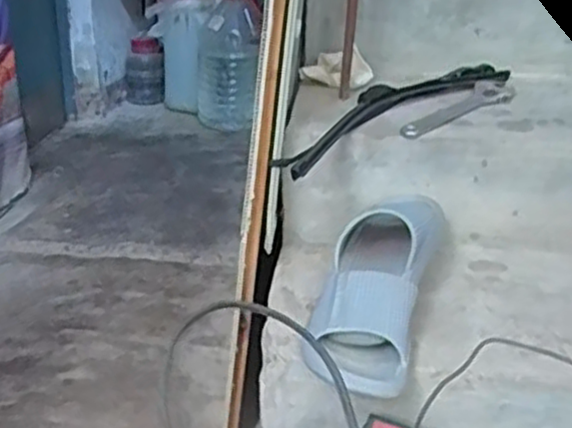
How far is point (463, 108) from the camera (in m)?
0.975
